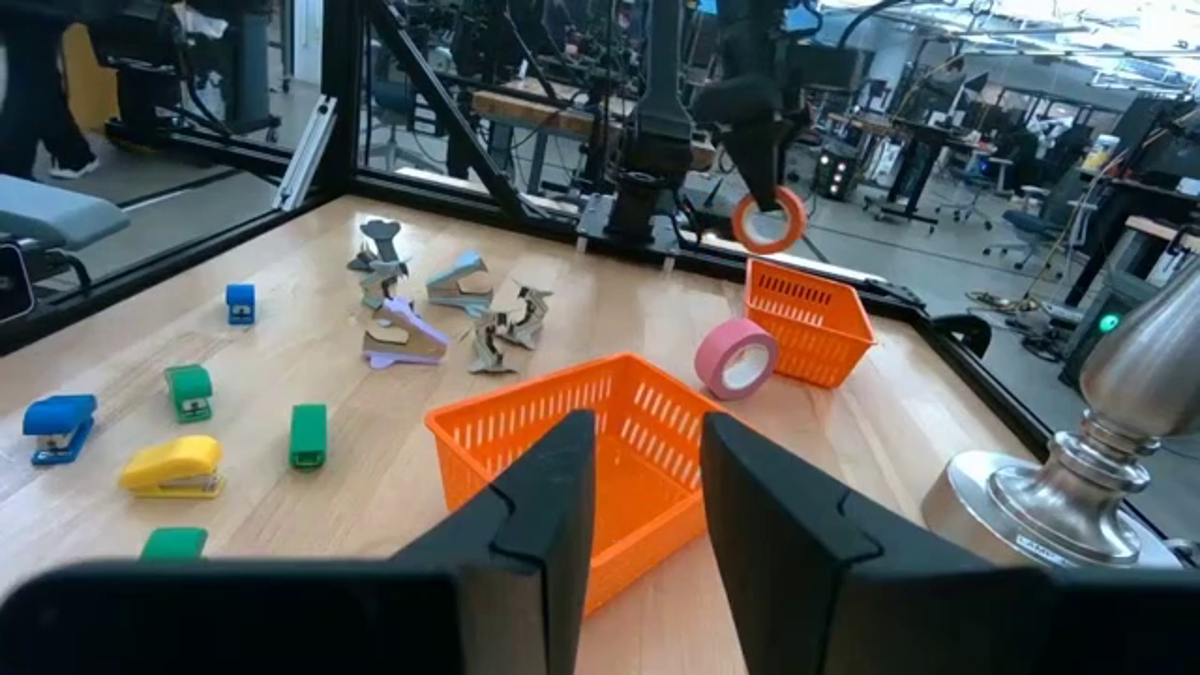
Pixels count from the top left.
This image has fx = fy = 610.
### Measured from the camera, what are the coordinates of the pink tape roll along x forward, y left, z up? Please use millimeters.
451, -106, -8

